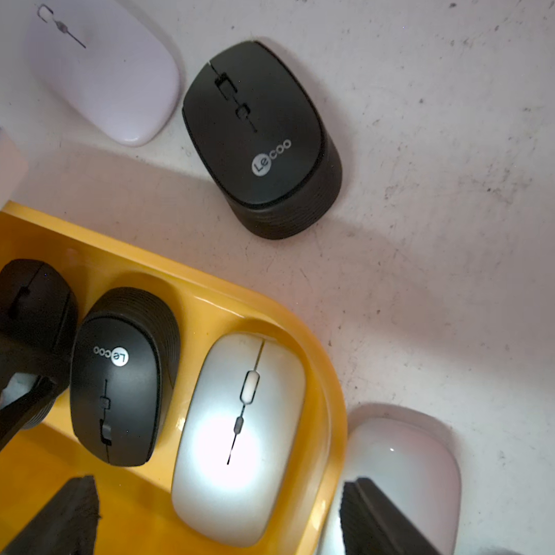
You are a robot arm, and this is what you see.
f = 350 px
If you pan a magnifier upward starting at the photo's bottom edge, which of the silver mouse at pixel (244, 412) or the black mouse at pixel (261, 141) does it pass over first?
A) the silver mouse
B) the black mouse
A

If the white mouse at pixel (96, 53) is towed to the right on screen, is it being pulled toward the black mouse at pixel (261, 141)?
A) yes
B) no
A

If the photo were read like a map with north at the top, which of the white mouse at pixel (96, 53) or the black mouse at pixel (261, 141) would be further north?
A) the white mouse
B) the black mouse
A

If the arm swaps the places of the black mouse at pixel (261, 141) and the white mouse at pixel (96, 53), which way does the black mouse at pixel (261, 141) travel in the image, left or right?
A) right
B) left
B

